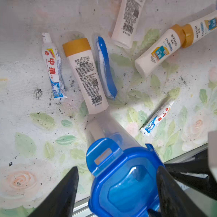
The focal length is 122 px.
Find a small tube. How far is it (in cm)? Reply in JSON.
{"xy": [156, 118], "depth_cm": 28.8}
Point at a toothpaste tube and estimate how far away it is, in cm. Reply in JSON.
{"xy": [52, 65], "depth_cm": 19.2}
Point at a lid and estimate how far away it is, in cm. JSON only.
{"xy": [123, 178], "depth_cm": 12.2}
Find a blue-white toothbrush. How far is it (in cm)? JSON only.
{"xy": [105, 67], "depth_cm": 22.0}
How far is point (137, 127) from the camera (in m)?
0.292
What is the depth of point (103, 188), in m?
0.115
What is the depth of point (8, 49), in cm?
18.0
